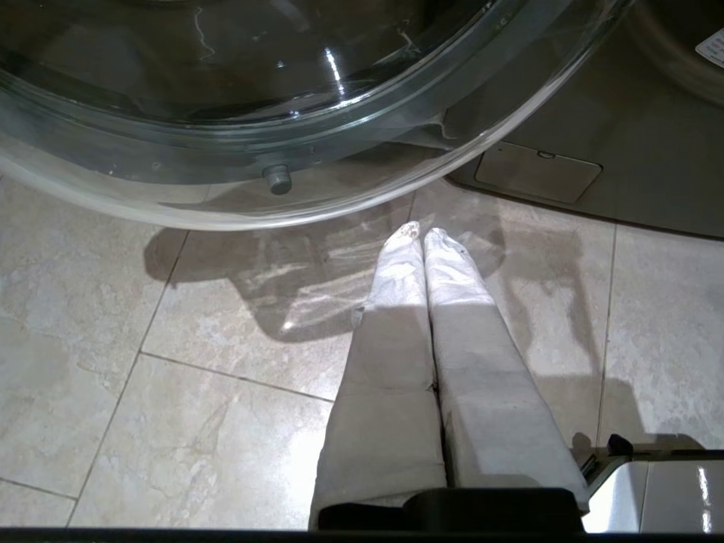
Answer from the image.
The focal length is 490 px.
What depth does the camera see the floor tiles at [83, 317] at in centimetres? Tell me briefly. Answer: 72.5 centimeters.
I need to know which of the point at [555, 121] and the point at [226, 241] is farther from the camera. Tell me briefly. Answer: The point at [226, 241] is deeper.
The point at [530, 185] — depth in centimetres? Tell me briefly. Answer: I'd say 74.8 centimeters.
Which has more distance from the camera: the point at [697, 100] or the point at [488, 267]? Tell me briefly. Answer: The point at [488, 267] is deeper.
